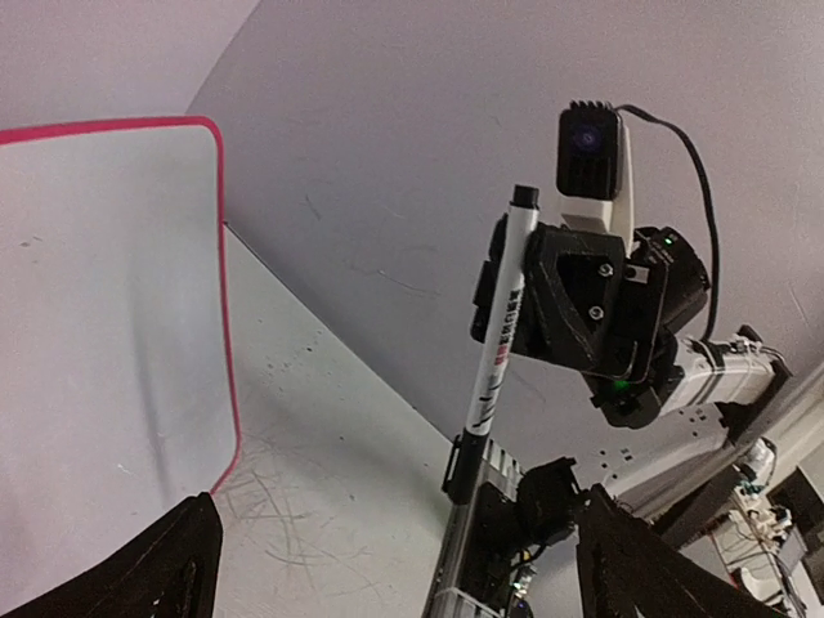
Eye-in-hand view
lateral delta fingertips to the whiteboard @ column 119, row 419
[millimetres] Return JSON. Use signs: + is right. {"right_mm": -156}
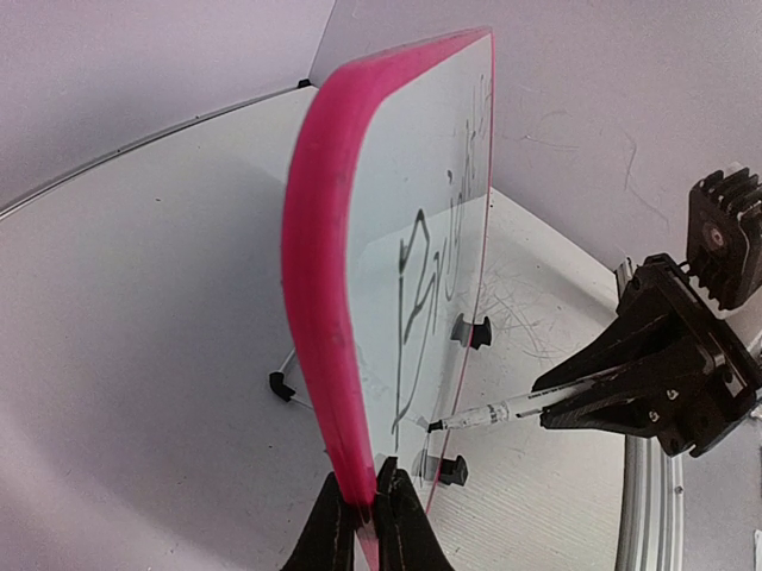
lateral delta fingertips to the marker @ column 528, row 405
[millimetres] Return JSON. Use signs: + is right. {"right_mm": 67}
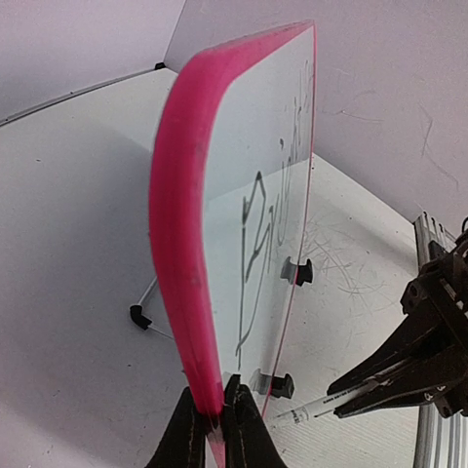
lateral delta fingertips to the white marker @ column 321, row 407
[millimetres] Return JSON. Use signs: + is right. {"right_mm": 58}
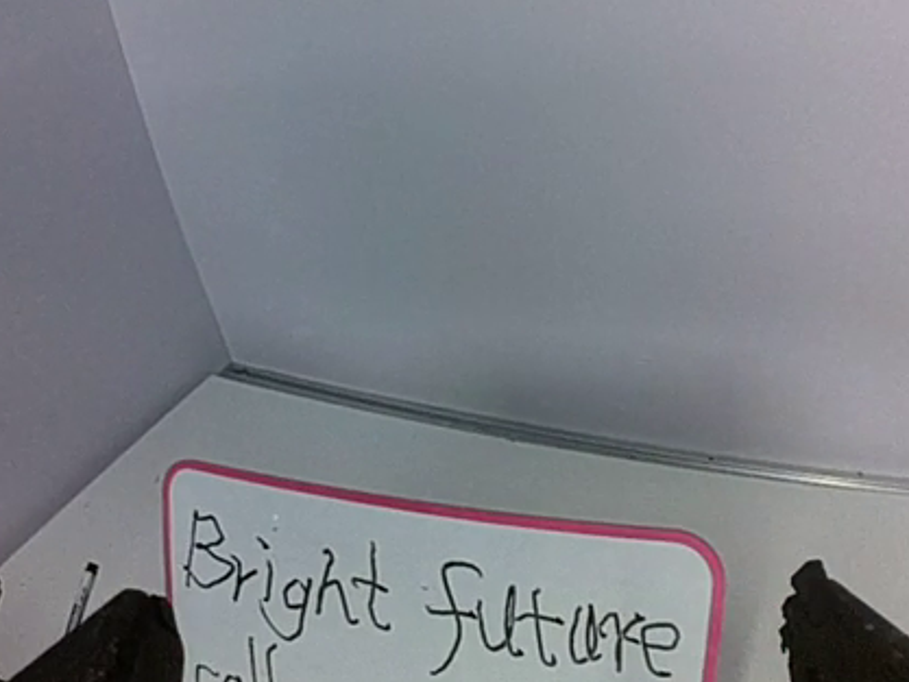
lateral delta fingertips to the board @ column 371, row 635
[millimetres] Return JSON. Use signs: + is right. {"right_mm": -58}
